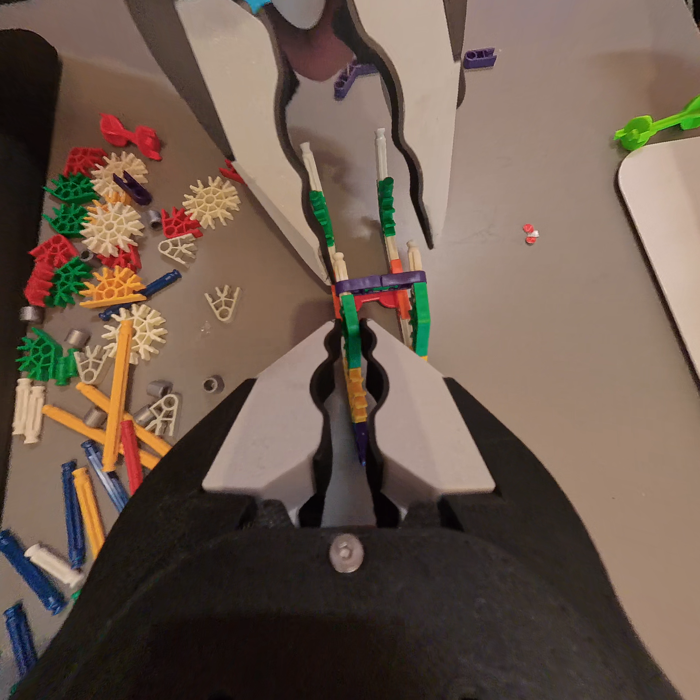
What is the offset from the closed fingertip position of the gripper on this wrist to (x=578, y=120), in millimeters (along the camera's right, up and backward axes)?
(164, 150, -58)

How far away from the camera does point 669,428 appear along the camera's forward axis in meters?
0.17

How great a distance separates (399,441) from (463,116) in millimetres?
251

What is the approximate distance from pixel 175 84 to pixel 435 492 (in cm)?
14.5

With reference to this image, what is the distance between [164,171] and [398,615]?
11.02 inches

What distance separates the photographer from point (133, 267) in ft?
0.64

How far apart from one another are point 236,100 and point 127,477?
0.19 metres

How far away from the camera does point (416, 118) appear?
10.6cm

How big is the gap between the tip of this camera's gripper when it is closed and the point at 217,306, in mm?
94

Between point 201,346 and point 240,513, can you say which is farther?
point 201,346

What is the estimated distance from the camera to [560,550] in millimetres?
54

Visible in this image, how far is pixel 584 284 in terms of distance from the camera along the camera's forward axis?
0.607 ft

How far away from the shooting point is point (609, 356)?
17.5 centimetres

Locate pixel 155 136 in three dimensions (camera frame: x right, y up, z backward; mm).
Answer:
(-139, 152, -209)

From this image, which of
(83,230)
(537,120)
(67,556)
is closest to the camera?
(67,556)

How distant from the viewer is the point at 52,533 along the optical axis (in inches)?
6.46

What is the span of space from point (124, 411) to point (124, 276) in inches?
3.30

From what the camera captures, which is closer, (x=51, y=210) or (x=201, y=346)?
(x=201, y=346)

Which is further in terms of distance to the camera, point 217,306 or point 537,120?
point 537,120

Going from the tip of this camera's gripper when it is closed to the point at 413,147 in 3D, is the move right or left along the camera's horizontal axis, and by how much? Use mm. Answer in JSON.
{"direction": "right", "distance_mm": 24}

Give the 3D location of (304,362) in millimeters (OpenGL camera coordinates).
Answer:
(-16, -4, -101)

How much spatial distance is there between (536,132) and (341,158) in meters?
0.14

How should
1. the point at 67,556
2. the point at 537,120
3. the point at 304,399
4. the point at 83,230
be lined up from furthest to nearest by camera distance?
1. the point at 537,120
2. the point at 83,230
3. the point at 67,556
4. the point at 304,399

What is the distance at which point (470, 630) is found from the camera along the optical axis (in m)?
0.04

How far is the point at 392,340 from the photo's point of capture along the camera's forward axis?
11.4cm

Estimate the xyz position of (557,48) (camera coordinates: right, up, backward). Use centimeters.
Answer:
(16.0, 23.1, -22.5)

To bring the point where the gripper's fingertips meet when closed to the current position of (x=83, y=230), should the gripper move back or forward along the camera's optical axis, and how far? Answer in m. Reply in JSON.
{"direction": "forward", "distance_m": 0.039}
